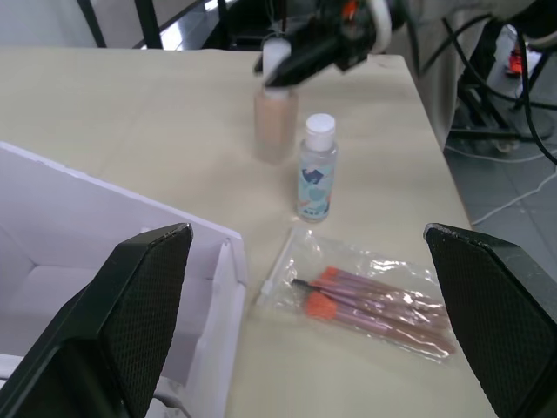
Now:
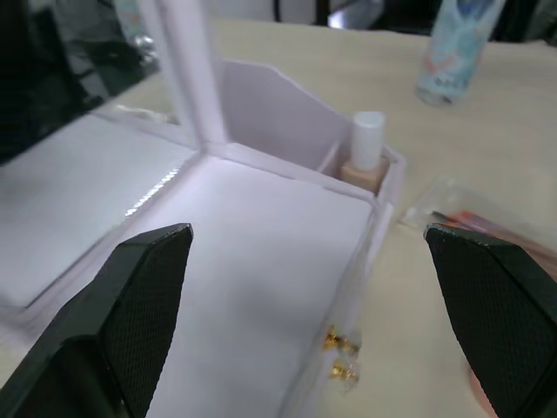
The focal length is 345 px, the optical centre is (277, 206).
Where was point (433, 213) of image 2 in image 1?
[293, 282]
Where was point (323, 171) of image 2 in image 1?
hidden
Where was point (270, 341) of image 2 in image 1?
out of view
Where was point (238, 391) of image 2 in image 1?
out of view
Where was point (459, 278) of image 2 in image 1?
on the gripper
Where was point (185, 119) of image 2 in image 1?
out of view
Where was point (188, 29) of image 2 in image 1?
out of view
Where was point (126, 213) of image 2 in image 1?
out of view
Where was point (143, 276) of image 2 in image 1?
on the gripper
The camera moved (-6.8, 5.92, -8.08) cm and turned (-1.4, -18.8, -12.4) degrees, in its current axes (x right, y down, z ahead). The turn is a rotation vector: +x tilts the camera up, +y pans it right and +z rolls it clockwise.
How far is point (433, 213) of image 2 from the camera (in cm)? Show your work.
Match in image 1: (293, 282)
Lens distortion: small
Without the rotation = (293, 282) rotated by (1.4, 18.8, 12.4) degrees = (394, 292)
Shift in y = 292 - 213 = 79 px
Pixels from centre = 292 - 206 = 86 px
Depth = (focal length * move down - pixels from centre * move ahead) / shift = (345 * 5.92 - 86 * (-8.08)) / 79 = (2042.4 - (-694.88)) / 79 = 2737.28 / 79 = 34.6 cm
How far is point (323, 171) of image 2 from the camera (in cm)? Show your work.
Match in image 1: hidden, so can't triangulate
Estimated depth ≈ 30.1 cm
